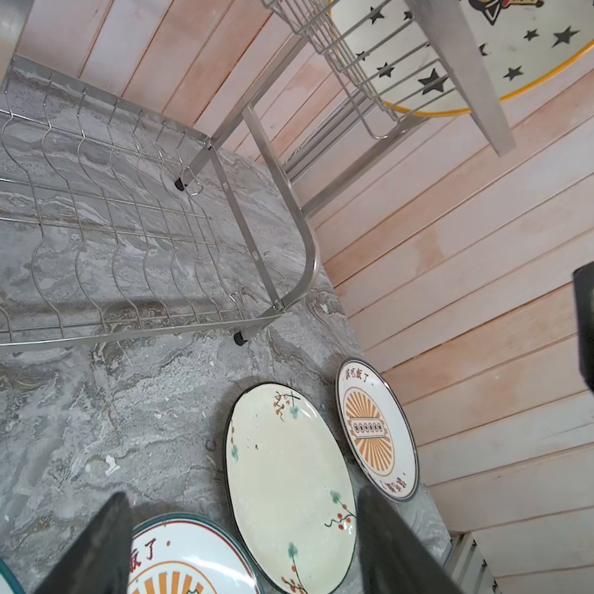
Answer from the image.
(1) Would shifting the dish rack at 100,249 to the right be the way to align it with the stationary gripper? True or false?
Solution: True.
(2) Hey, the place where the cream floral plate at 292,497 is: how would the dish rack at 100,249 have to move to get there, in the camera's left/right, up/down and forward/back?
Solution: 198 mm right / 245 mm down / 16 mm forward.
